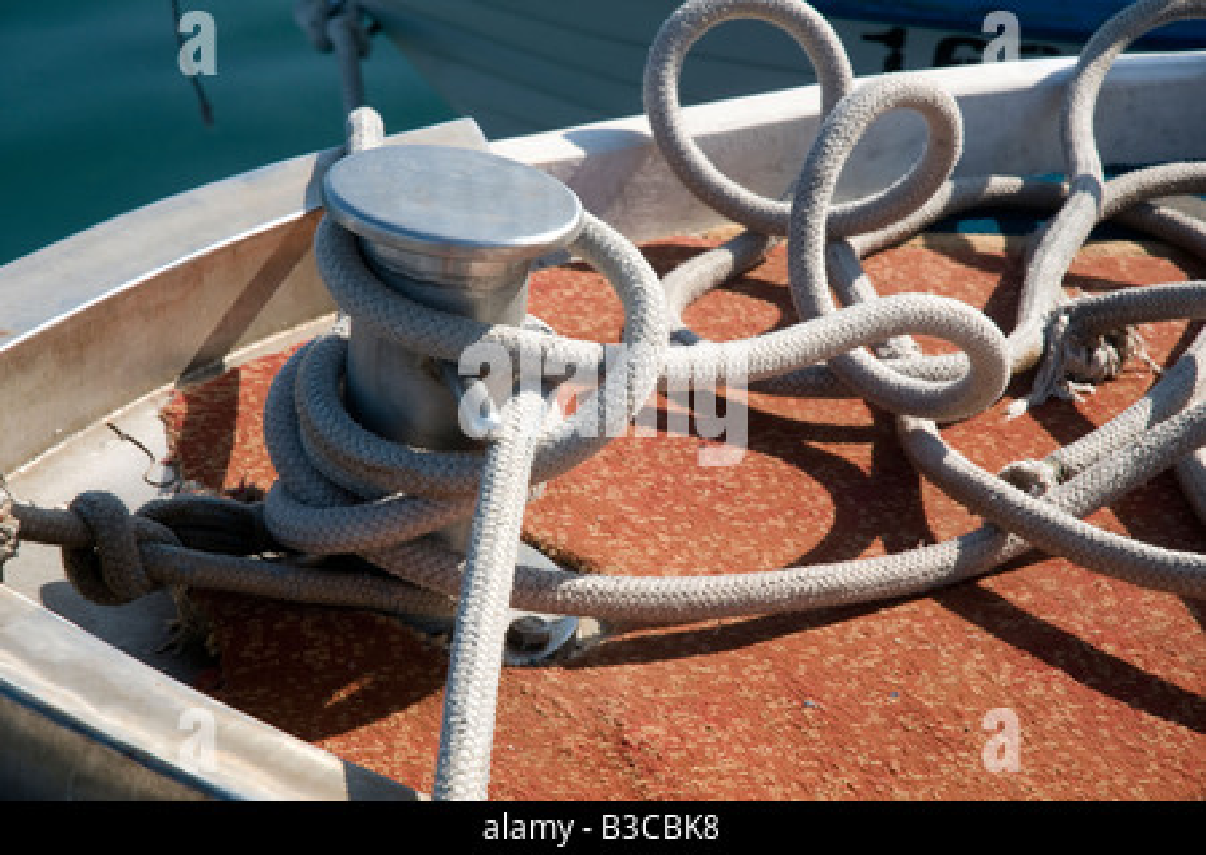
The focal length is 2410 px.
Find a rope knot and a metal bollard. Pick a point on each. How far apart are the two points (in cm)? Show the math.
Rope knot: pixel (111, 550), depth: about 130.3 cm
Metal bollard: pixel (443, 269), depth: about 123.5 cm
Difference across the image: about 23.6 cm
Depth difference = 130.3 - 123.5 = 6.8 cm
Distance = sqrt(difference across the image^2 + depth difference^2) = sqrt(23.6^2 + 6.8^2) = 24.6 cm
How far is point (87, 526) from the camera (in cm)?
130.3
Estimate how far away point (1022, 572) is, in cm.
147.7
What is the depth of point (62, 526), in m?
1.289
